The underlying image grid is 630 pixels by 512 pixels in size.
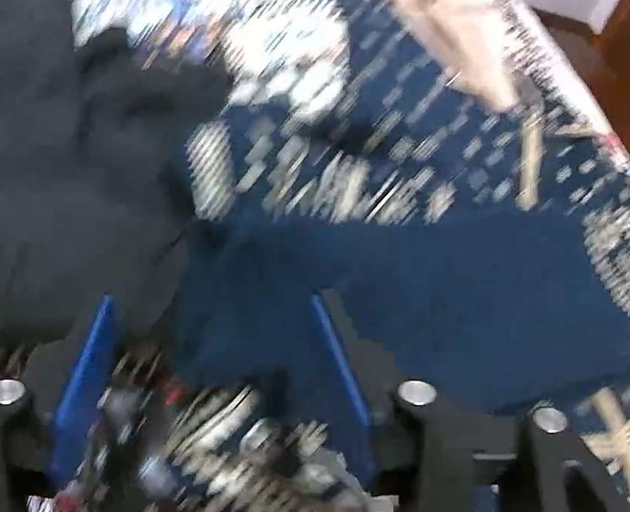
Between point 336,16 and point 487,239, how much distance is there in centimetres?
22.0

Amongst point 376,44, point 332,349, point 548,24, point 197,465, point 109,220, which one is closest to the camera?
point 332,349

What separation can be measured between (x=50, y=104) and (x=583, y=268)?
0.368 m

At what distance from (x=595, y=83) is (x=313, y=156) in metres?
1.931

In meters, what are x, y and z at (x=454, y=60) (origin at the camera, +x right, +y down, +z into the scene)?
(0.121, -0.153, 0.351)

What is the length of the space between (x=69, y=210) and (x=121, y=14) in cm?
31.2

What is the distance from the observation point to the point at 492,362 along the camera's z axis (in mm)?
243

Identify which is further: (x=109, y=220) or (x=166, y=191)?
(x=166, y=191)

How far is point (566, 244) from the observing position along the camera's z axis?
317 millimetres

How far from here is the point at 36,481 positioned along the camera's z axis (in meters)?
0.059

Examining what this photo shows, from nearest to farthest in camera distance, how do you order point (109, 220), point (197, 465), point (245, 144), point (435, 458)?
point (435, 458) → point (109, 220) → point (197, 465) → point (245, 144)

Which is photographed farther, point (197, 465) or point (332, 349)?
point (197, 465)

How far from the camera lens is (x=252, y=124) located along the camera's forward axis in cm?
23.2

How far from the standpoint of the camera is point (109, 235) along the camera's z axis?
16.2 cm

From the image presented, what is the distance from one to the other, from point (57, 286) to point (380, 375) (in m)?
0.120

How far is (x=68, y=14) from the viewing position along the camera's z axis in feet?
0.746

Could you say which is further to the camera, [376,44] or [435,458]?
[376,44]

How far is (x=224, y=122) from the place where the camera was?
226 mm

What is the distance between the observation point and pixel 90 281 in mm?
154

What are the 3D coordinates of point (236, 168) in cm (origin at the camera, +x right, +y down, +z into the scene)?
(-3.6, -4.1, 21.5)

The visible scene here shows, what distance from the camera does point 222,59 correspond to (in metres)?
0.324

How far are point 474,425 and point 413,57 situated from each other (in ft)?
1.032

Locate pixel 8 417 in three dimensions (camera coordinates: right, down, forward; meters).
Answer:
(-0.047, 0.029, 0.061)
